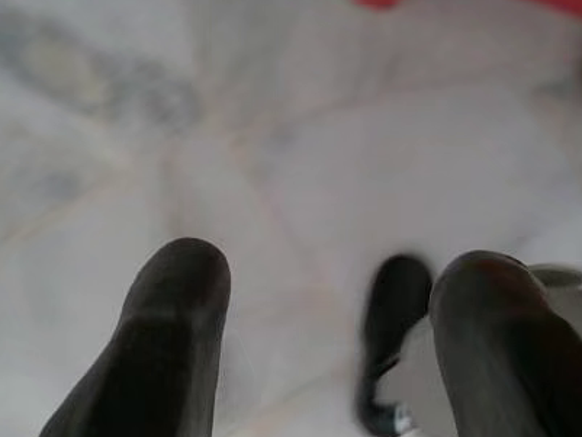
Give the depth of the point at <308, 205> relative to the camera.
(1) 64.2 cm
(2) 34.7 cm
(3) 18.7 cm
1
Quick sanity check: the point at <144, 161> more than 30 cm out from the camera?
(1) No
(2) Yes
2
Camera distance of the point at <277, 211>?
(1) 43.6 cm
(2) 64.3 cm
2
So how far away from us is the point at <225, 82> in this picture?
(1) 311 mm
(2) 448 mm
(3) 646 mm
3
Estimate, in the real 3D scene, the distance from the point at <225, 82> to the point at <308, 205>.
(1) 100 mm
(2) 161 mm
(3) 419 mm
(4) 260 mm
2
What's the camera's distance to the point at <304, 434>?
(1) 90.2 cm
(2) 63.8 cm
2
